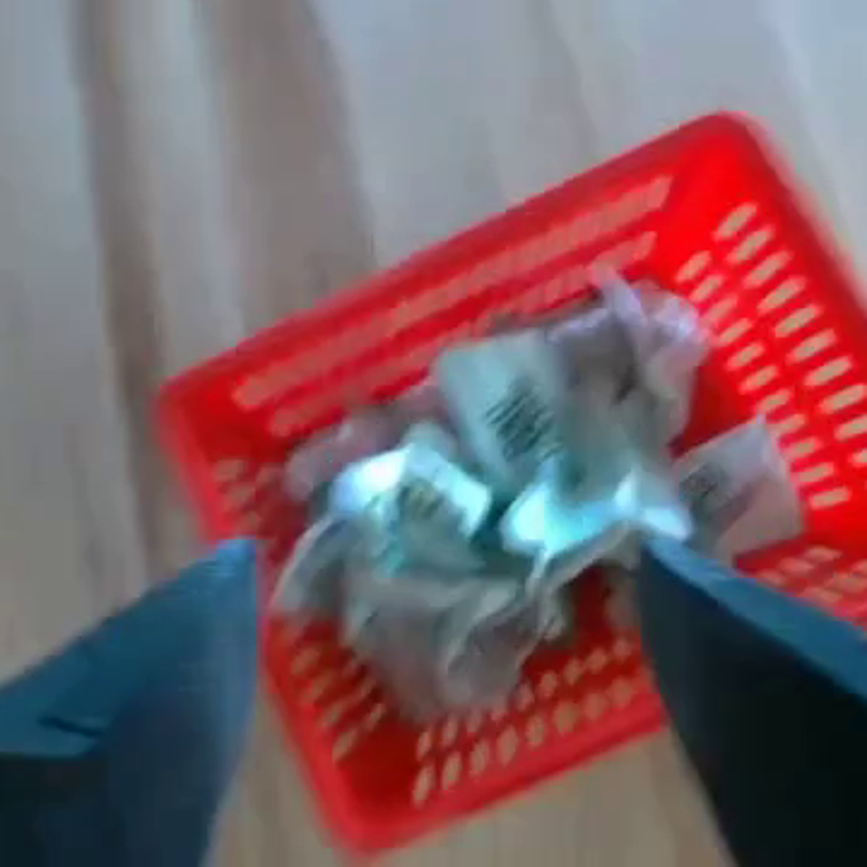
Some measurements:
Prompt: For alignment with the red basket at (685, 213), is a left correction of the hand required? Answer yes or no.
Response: no

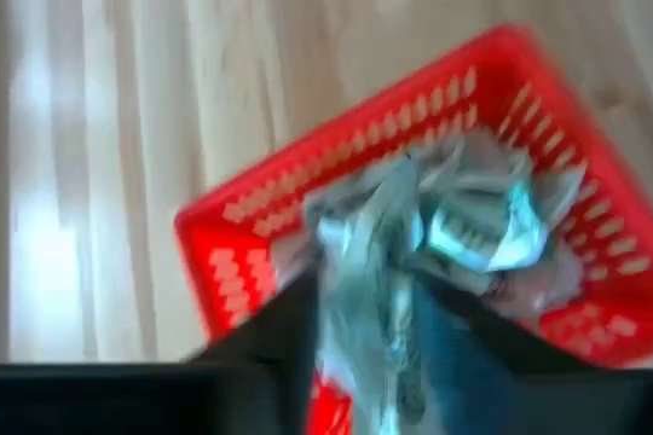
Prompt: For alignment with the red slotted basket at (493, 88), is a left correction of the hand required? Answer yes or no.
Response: no

